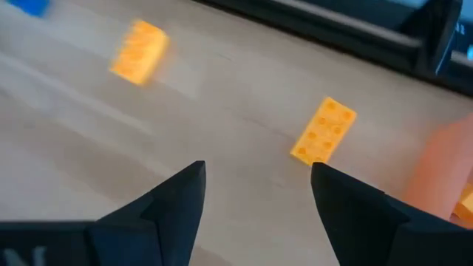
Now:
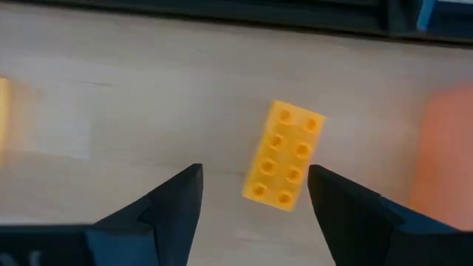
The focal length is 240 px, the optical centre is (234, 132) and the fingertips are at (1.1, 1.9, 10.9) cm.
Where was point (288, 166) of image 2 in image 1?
[325, 138]
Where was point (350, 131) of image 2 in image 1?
[372, 133]
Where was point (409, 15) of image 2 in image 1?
[429, 60]
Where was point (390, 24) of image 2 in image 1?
[416, 64]
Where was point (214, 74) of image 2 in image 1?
[293, 70]
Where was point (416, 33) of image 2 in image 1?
[433, 76]
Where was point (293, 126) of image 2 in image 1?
[335, 114]
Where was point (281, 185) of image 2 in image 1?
[318, 150]
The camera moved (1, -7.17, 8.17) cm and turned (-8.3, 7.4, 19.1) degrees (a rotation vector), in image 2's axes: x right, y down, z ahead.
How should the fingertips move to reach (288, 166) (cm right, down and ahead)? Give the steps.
Same point in image 1: (325, 138)
Lens distortion: small
With the camera's turn undone = (325, 138) rotated by (8.3, -7.4, -19.1) degrees = (284, 80)
Parallax in y = 80 - 166 = -86 px
Pixels from centre = 80 - 132 = -52 px
Depth = (focal length * move down - pixels from centre * move ahead) / parallax = (240 * (-7.17) - (-52) * 8.17) / (-86) = (-1720.8 - (-424.84)) / (-86) = -1295.96 / (-86) = 15.1 cm
Right of the camera = (x - centre x) * depth / focal length = (288 - 234) * 15.1 / 240 = 3.4 cm
Down from the camera = (y - centre y) * depth / focal length = (166 - 132) * 15.1 / 240 = 2.1 cm
Offset = (right, down, depth) - fingertips = (3.4, 2.1, 15.1) - (1.1, 1.9, 10.9) = (2.3, 0.2, 4.2) cm
Between the fingers? no
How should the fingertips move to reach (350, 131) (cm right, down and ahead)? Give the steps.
Same point in image 1: (372, 133)
Lens distortion: small
With the camera's turn undone = (372, 133) rotated by (8.3, -7.4, -19.1) degrees = (324, 61)
Parallax in y = 61 - 131 = -70 px
Pixels from centre = 61 - 132 = -71 px
Depth = (focal length * move down - pixels from centre * move ahead) / parallax = (240 * (-7.17) - (-71) * 8.17) / (-70) = (-1720.8 - (-580.07)) / (-70) = -1140.73 / (-70) = 16.3 cm
Right of the camera = (x - centre x) * depth / focal length = (350 - 234) * 16.3 / 240 = 7.9 cm
Down from the camera = (y - centre y) * depth / focal length = (131 - 132) * 16.3 / 240 = -0.1 cm
Offset = (right, down, depth) - fingertips = (7.9, -0.1, 16.3) - (1.1, 1.9, 10.9) = (6.8, -2.0, 5.4) cm
Between the fingers? no
